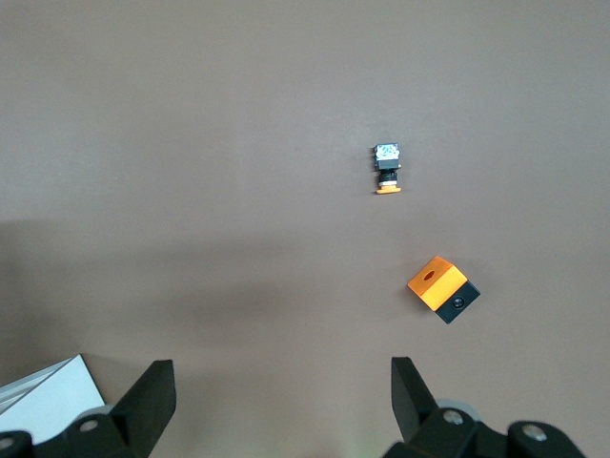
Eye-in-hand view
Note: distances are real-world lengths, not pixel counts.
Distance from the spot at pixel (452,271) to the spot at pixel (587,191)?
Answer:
29.1 cm
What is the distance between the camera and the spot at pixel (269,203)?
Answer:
61.7 cm
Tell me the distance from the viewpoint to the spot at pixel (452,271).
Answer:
55.8 cm
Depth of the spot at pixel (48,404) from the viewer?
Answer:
53.8 cm
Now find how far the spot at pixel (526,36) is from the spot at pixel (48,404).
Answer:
92.7 cm
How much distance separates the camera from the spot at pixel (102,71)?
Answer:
58.6 cm
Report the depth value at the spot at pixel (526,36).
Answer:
58.4 cm
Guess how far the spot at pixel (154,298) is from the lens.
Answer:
63.6 cm
